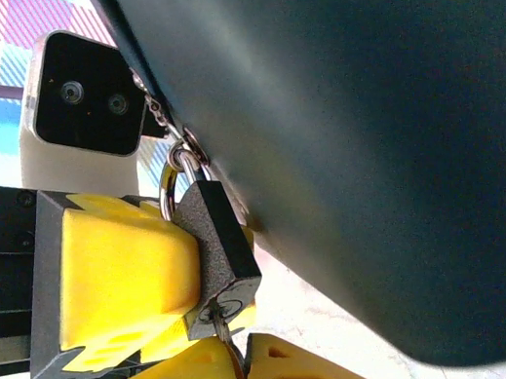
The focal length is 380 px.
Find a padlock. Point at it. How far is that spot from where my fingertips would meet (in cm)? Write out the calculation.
Where the fingertips would meet: pixel (240, 359), depth ~ 9.3 cm
Padlock: pixel (231, 276), depth ~ 8.3 cm
Ahead = object depth - fingertip depth = 8.3 - 9.3 = -1.0 cm
Right of the fingertips ~ -0.2 cm
Down from the fingertips ~ -2.2 cm
Total distance = sqrt(ahead**2 + right**2 + down**2) = sqrt((-1.0)**2 + (-0.2)**2 + (-2.2)**2) = 2.4 cm
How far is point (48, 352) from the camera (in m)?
0.103
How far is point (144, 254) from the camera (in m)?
0.092
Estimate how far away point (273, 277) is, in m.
0.339
